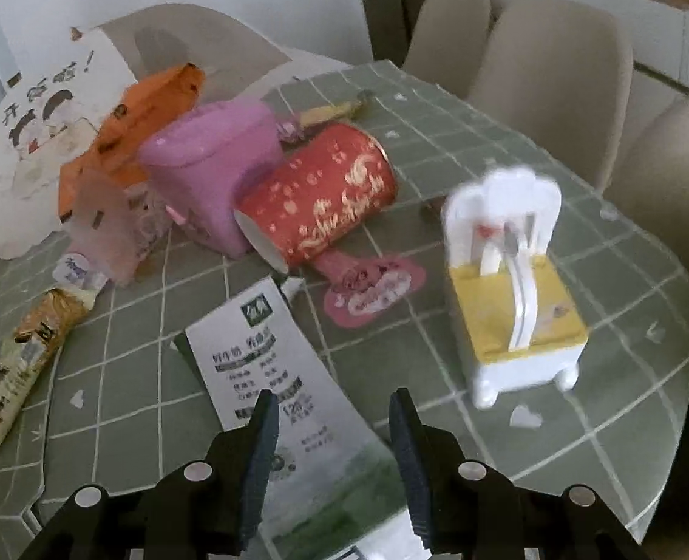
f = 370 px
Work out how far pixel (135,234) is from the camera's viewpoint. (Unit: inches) About 9.6 inches.
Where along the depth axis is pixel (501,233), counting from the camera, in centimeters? It's 15.8 centimeters away.
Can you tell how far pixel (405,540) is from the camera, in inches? Somewhere near 3.9 inches.
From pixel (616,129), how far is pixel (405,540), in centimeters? That's roughly 78.4 centimeters.
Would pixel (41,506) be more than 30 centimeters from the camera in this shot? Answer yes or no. No.
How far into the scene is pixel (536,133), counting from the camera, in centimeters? I'd estimate 75.6 centimeters.
